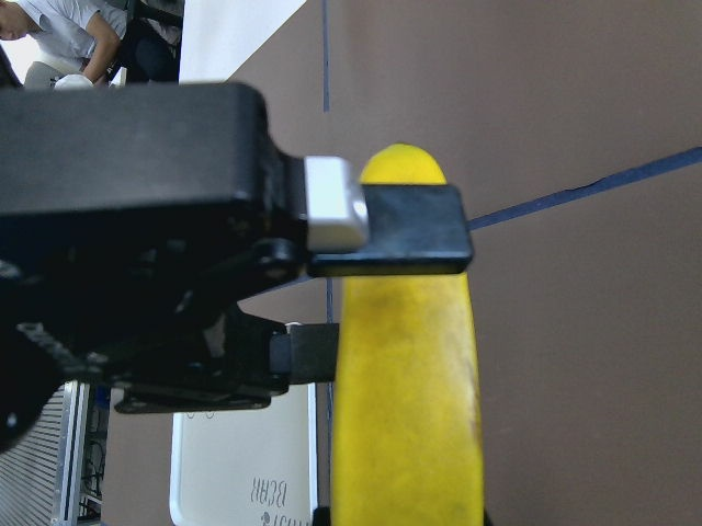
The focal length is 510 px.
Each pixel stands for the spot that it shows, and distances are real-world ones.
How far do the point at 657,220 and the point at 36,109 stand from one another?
346 mm

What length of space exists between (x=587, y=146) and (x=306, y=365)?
0.287 metres

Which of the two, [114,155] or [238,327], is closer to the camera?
[114,155]

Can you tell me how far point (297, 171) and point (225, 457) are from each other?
67.7 cm

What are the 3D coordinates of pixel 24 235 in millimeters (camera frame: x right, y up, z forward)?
(-56, 4, 86)

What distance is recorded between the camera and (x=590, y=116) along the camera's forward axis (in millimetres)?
371

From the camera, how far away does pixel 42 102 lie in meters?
0.090

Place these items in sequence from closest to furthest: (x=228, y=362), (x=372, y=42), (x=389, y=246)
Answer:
(x=389, y=246), (x=228, y=362), (x=372, y=42)

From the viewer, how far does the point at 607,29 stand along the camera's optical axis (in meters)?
0.371

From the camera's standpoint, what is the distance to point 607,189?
1.161 ft

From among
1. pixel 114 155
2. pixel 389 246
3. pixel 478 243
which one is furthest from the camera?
pixel 478 243

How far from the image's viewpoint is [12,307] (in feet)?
0.353

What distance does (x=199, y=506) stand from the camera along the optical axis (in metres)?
0.733

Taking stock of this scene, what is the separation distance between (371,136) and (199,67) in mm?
816

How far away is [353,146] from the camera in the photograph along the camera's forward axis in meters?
0.583

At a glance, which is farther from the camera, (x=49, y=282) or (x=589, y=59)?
(x=589, y=59)

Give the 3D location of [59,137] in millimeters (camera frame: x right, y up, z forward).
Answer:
(-50, 21, 87)

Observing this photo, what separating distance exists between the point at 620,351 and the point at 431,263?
27.3 centimetres

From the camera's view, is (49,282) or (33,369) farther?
(33,369)

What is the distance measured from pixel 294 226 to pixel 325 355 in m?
0.099

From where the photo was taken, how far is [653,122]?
337 mm

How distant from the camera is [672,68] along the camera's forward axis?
0.332m

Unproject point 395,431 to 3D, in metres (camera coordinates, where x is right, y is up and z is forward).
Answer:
(0.010, -0.040, 0.119)
